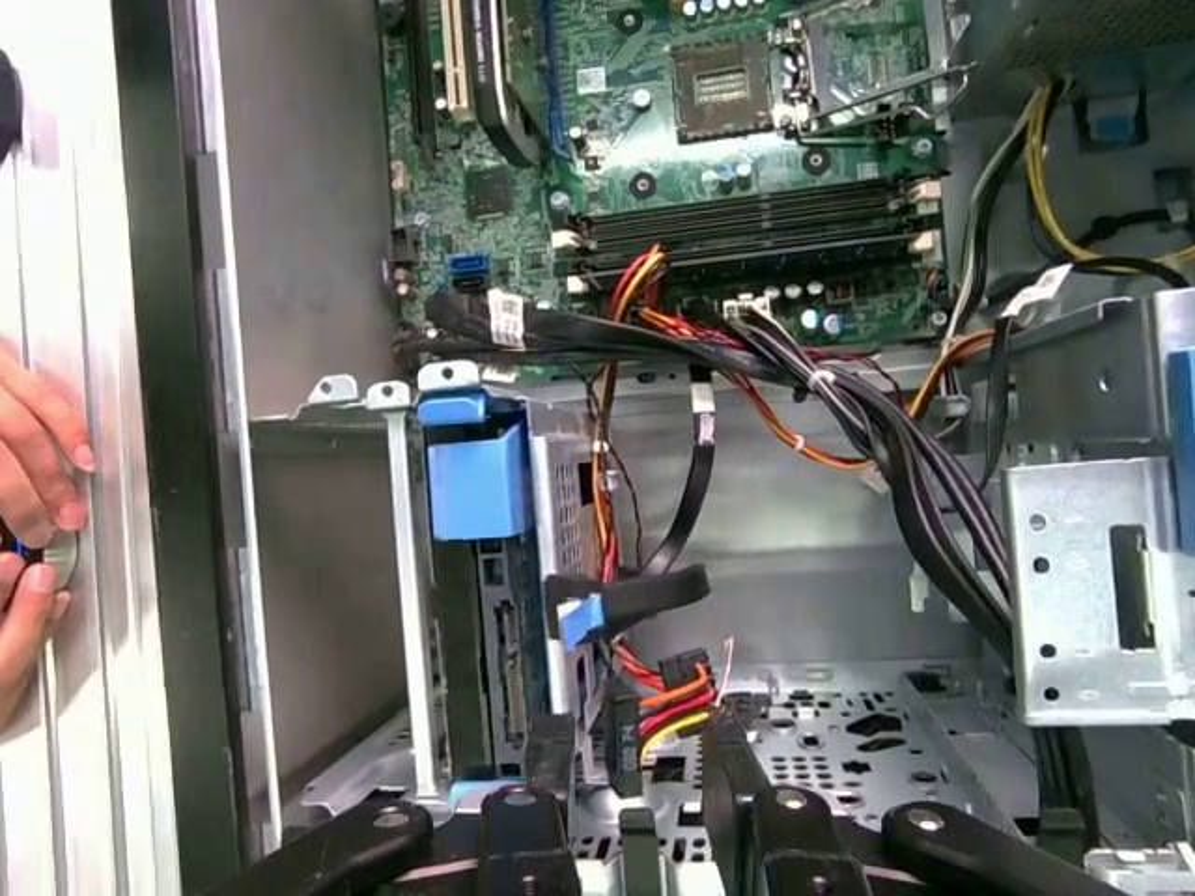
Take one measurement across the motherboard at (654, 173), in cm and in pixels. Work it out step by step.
True span ≈ 24.2 cm
Endpoints: (393, 173), (941, 173)
Span in the image = 941 − 393 = 548 px
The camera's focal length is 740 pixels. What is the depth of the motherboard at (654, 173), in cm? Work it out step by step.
Depth = focal length × true span / span in the image = 740 × 24.2 / 548 = 32.7 cm
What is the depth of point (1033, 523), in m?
0.171
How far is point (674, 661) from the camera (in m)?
0.231
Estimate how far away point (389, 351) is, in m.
0.338
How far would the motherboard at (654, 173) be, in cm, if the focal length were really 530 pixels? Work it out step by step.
Depth = focal length × true span / span in the image = 530 × 24.2 / 548 = 23.4 cm
